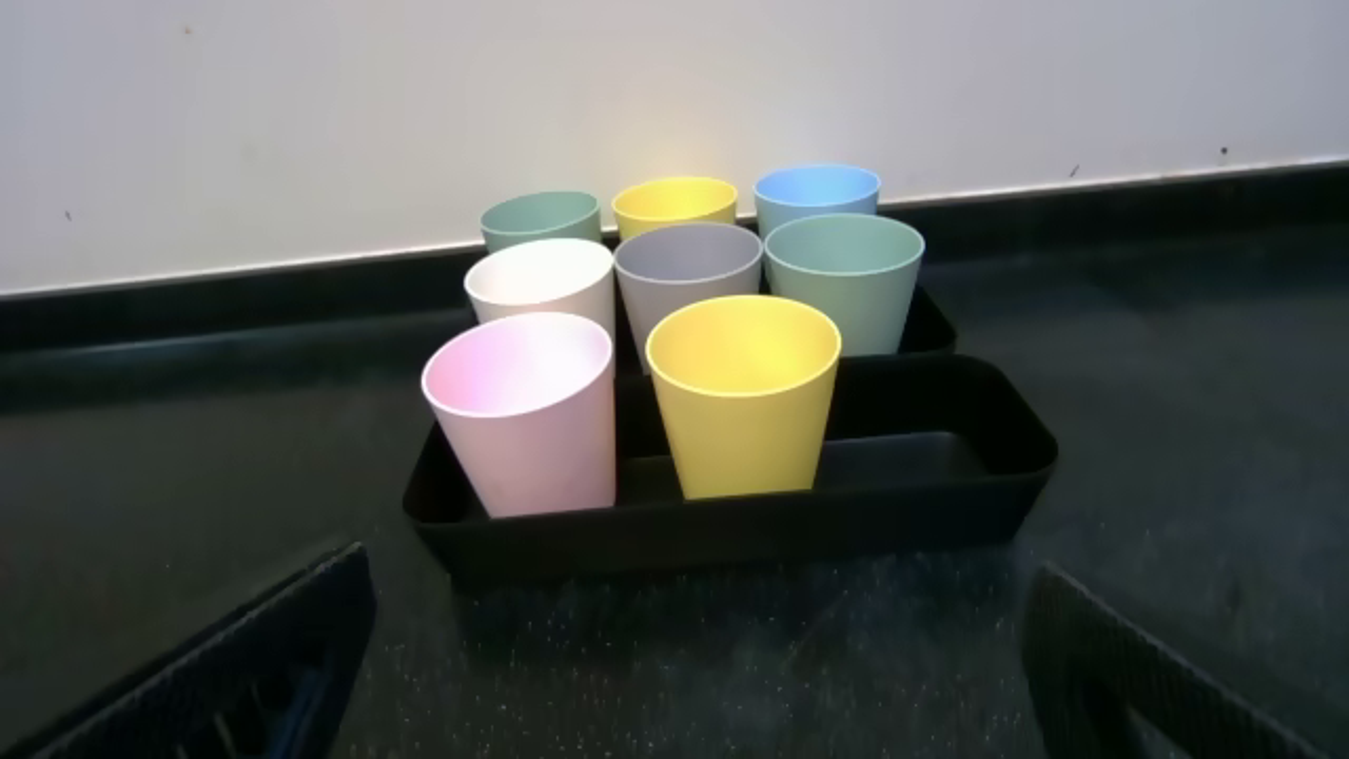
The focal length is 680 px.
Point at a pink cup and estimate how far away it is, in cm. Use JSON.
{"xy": [517, 378], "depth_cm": 35.7}
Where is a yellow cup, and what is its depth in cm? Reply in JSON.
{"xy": [743, 348], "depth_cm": 36.5}
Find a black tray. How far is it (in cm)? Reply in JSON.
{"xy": [939, 456], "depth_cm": 37.9}
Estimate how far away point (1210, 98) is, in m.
0.57
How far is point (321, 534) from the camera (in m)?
0.37
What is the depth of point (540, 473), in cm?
30.2
